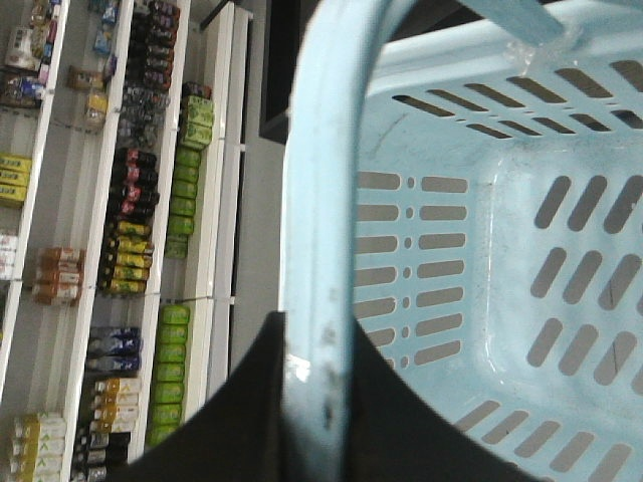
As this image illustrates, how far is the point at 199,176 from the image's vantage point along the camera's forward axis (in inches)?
110.20

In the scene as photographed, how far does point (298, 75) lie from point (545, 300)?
258 mm

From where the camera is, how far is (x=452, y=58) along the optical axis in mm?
183

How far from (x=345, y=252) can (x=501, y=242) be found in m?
0.254

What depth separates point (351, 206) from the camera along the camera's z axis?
0.083 m

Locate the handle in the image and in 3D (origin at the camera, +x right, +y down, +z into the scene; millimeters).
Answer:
(319, 181), at (1, -7, 84)

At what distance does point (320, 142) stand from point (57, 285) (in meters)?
2.443

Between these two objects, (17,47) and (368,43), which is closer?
(368,43)

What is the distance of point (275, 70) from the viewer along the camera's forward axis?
1105 millimetres

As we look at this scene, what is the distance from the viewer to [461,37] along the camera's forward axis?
0.171m

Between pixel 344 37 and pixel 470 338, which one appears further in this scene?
pixel 470 338

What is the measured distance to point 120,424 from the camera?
2.187m

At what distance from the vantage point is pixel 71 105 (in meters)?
2.616

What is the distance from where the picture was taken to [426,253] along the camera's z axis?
0.317 meters

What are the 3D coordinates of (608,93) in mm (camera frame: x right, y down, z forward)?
(115, -49, 196)

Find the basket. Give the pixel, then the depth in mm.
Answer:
(472,252), 320 mm

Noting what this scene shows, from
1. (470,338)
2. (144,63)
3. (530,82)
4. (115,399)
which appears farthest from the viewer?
(144,63)

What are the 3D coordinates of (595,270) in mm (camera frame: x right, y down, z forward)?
(158, 28, 280)

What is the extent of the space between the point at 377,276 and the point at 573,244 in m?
0.113
